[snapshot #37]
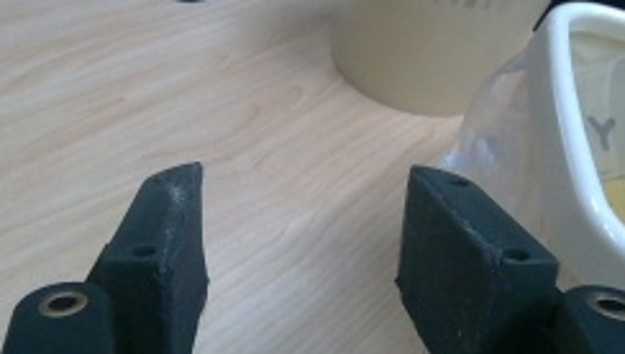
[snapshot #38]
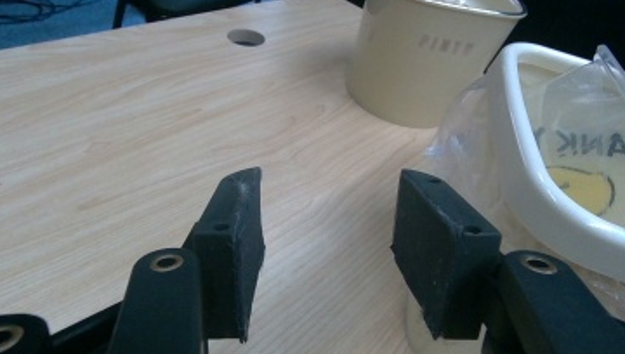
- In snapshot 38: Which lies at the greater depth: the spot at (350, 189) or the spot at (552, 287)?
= spot at (350, 189)
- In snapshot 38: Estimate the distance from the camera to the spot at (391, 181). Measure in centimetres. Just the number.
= 34.8
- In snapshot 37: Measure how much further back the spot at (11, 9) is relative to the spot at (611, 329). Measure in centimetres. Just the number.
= 36.1
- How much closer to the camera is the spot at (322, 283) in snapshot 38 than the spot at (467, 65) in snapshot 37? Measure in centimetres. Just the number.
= 14.5
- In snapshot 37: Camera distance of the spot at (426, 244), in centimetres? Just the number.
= 9.9
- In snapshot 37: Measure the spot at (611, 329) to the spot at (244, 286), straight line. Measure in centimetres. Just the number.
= 23.4
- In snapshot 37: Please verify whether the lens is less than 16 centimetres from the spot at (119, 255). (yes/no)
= Yes
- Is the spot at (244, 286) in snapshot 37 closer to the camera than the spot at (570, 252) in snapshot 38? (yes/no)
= No
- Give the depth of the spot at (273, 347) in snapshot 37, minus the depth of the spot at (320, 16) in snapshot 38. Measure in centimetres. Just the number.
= -32.3
